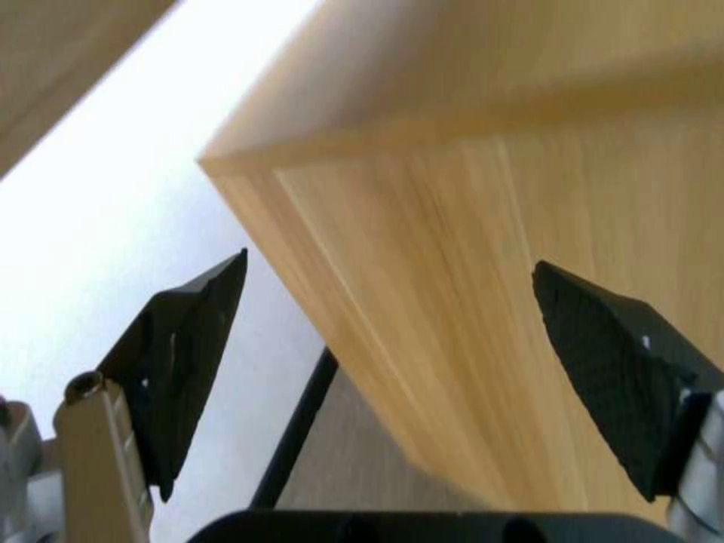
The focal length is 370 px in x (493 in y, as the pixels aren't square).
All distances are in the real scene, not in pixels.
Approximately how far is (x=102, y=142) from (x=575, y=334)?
1.896 feet

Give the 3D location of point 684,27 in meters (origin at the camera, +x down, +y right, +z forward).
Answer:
(-0.064, 0.112, 0.127)

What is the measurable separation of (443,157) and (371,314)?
6.85 inches

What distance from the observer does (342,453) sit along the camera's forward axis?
0.73 m

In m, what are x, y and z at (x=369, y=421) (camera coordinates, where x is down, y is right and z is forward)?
(0.220, 0.016, 0.726)

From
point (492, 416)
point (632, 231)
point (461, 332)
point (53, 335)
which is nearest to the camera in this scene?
point (632, 231)

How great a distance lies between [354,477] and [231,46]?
60.8 centimetres

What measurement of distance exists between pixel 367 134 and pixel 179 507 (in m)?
0.61

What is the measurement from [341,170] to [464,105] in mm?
97

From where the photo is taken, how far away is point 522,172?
0.566ft

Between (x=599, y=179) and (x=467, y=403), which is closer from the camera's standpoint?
(x=599, y=179)

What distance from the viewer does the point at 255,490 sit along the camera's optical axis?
722 mm

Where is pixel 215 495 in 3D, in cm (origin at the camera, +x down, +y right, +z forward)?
(30.3, -26.5, 66.2)

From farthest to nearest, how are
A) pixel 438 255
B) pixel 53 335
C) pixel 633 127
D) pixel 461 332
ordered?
pixel 53 335, pixel 461 332, pixel 438 255, pixel 633 127

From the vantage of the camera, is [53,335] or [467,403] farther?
[53,335]

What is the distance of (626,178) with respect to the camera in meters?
0.15

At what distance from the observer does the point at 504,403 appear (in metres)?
0.31

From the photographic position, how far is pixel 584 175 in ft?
0.51

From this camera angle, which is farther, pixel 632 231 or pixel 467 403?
pixel 467 403

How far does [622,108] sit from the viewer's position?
0.443ft

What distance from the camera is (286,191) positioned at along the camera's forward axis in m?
0.30

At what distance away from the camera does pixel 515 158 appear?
171 millimetres

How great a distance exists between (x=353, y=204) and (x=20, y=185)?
43.1 cm
